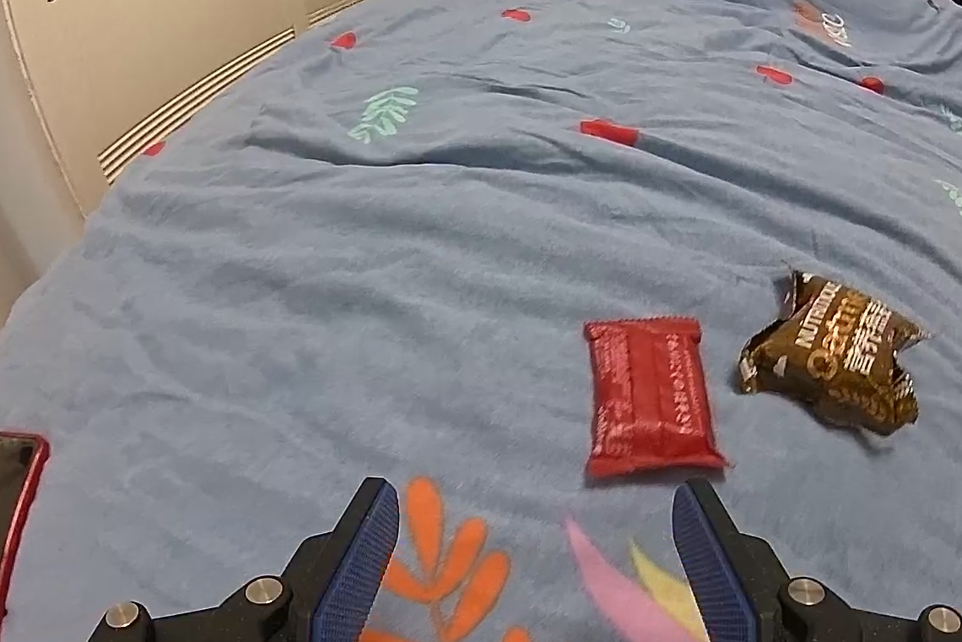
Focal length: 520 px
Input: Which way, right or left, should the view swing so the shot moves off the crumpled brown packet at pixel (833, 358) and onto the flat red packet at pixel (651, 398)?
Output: Left
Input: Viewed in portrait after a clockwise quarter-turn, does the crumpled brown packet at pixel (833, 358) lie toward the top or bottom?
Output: Bottom
